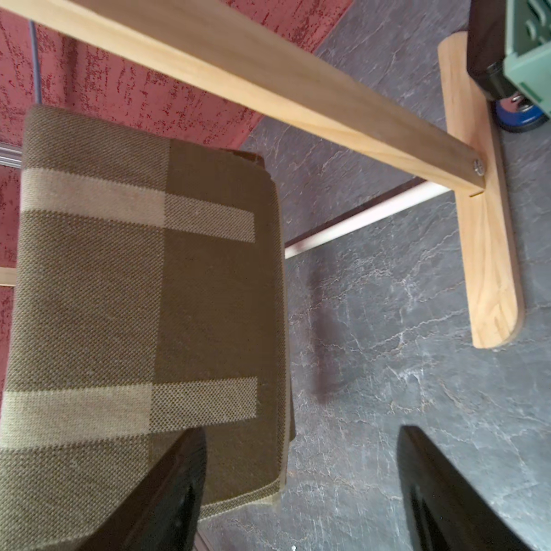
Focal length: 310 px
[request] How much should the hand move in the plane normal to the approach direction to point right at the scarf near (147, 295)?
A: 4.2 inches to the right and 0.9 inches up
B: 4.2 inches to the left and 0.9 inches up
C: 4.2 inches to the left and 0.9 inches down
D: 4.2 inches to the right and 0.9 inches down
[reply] C
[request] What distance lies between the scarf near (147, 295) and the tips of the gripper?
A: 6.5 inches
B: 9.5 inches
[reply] A
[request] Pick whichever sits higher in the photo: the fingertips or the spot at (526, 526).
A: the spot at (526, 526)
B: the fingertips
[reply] B
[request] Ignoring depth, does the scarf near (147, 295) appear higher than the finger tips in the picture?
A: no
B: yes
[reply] B
